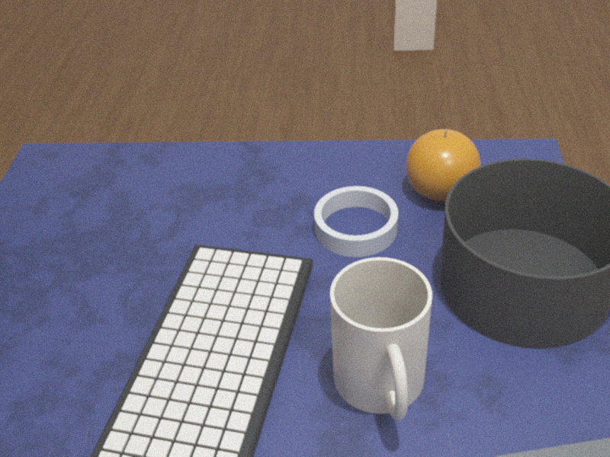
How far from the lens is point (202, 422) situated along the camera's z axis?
2.017ft

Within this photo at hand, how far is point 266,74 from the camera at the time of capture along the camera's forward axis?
8.558ft

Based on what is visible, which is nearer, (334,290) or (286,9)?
(334,290)

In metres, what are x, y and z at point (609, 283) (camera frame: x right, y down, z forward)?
(0.266, 0.048, 0.637)

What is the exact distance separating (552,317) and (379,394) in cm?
17.0

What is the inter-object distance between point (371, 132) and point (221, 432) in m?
1.784

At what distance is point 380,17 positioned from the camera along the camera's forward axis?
114.15 inches

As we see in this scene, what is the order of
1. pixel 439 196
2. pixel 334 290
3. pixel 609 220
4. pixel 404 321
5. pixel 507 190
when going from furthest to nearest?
pixel 439 196 > pixel 507 190 > pixel 609 220 > pixel 404 321 > pixel 334 290

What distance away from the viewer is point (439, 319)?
707 mm

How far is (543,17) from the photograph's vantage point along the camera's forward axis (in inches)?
111.36

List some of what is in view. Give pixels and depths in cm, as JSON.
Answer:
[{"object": "mug", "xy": [376, 349], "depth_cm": 57.5}]

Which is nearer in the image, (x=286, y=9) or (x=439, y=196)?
(x=439, y=196)

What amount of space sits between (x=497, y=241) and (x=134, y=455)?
42.6 centimetres

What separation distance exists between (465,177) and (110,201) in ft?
1.374

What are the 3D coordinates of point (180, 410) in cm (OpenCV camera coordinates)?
(-10.7, 15.6, 62.4)

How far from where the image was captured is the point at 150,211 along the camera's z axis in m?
0.853

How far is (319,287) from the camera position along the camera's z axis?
2.453 ft

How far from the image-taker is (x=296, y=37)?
110.44 inches
